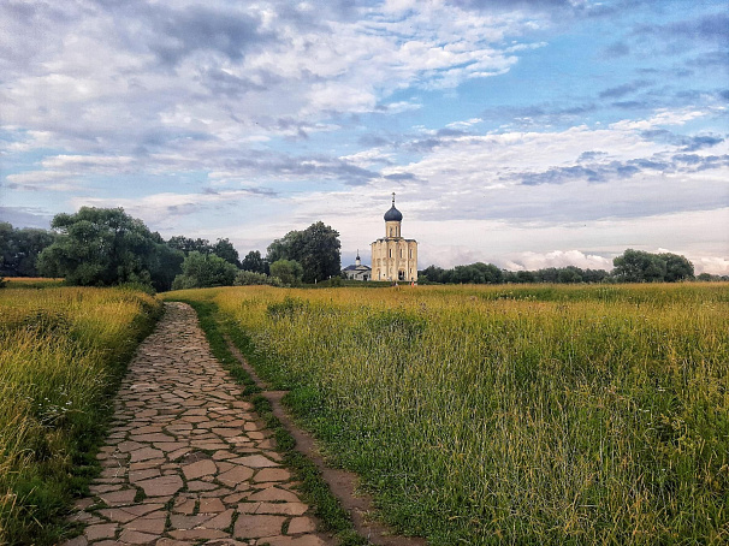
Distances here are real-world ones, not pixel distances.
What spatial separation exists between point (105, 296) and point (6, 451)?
1547 centimetres

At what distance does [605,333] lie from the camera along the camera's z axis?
23.1 ft

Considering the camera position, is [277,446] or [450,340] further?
[450,340]

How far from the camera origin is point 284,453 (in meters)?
4.98

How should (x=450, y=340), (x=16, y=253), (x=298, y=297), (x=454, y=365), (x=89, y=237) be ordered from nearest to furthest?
(x=454, y=365) → (x=450, y=340) → (x=298, y=297) → (x=89, y=237) → (x=16, y=253)

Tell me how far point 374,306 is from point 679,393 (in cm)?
770

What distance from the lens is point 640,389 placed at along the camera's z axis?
504 cm

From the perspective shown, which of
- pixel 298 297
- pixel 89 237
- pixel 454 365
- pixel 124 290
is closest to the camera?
pixel 454 365

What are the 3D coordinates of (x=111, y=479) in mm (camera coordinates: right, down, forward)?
(-2292, 1867, 4371)

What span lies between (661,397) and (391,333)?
440 centimetres

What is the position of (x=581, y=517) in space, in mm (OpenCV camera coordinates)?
(1435, 1618, 3191)

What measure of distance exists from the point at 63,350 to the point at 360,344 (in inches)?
177

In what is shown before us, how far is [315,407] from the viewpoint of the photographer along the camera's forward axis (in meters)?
6.26

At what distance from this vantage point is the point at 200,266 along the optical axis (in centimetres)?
5344

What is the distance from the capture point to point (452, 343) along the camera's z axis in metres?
7.38

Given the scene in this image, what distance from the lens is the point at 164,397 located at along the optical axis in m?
7.21

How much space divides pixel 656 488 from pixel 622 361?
261 cm

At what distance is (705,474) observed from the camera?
3604 millimetres

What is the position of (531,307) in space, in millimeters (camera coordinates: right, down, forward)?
(3442, 708, 9977)

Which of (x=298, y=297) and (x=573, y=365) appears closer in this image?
(x=573, y=365)

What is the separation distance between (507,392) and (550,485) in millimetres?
1884

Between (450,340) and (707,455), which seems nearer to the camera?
(707,455)

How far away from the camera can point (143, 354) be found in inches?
428
